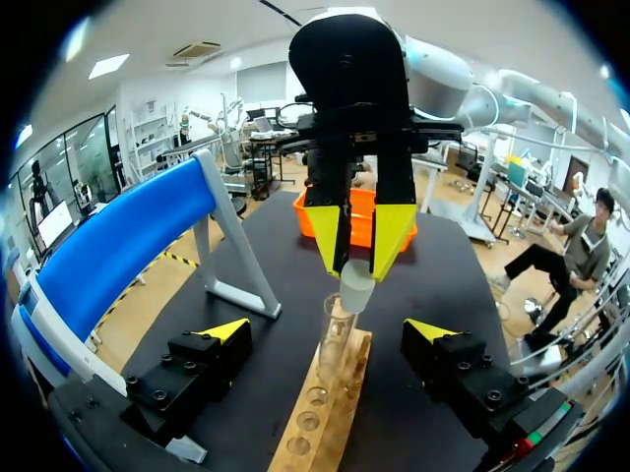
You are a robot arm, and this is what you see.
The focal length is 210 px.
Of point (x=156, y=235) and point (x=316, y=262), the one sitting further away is point (x=316, y=262).
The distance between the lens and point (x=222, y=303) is 35 centimeters.
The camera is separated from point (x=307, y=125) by 13 centimeters.
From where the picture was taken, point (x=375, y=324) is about 33 centimeters away.
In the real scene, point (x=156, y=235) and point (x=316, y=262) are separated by 34 centimeters, point to point.
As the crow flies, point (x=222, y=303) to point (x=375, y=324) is 28 centimeters.
